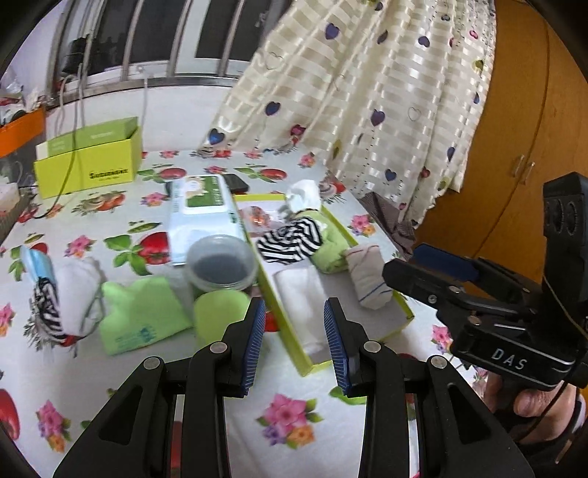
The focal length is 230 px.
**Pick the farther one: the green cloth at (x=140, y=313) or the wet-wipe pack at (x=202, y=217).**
The wet-wipe pack is the farther one.

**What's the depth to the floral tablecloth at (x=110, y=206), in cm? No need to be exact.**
Roughly 31 cm from the viewpoint.

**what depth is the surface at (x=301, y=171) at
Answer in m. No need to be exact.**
Roughly 0.56 m from the viewpoint.

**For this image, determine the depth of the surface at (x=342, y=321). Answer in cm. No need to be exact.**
Roughly 10 cm.

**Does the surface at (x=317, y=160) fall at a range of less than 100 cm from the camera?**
yep

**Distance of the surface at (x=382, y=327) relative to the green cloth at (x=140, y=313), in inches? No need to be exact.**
Around 11 in.

